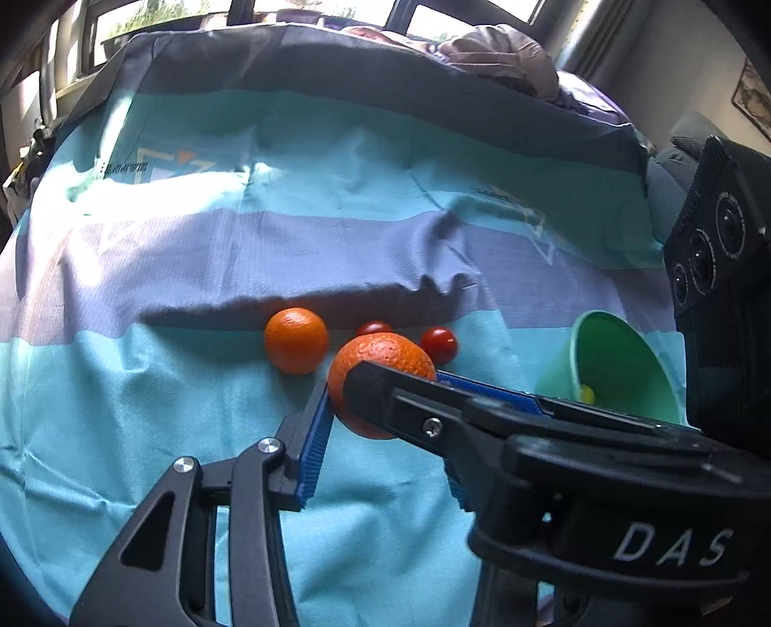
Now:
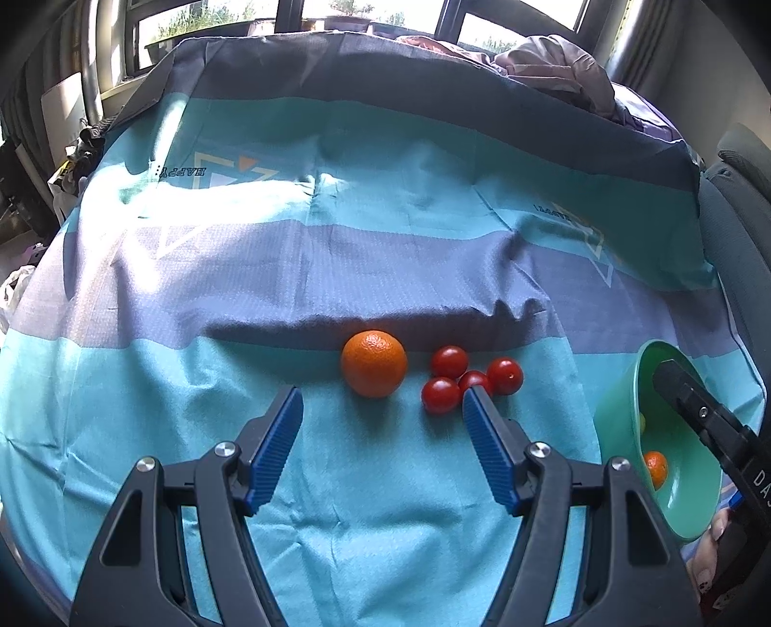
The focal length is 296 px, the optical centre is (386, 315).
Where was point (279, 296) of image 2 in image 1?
[208, 281]
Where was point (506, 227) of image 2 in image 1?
[438, 207]
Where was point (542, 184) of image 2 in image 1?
[481, 168]
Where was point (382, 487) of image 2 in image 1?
hidden
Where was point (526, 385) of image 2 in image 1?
[458, 358]
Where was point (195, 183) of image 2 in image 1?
[137, 178]
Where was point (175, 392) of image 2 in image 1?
[111, 378]
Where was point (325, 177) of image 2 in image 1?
[260, 166]
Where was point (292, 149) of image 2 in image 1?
[229, 141]
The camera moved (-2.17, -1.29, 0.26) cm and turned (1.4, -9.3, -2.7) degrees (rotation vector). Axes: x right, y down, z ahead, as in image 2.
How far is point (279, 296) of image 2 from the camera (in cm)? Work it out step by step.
Same point in image 1: (208, 281)
Lens distortion: too large to triangulate
Depth by eye ≈ 22.3 cm
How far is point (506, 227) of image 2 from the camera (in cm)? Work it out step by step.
Same point in image 1: (438, 207)
Lens distortion: too large to triangulate
Depth by eye ≈ 33.1 cm
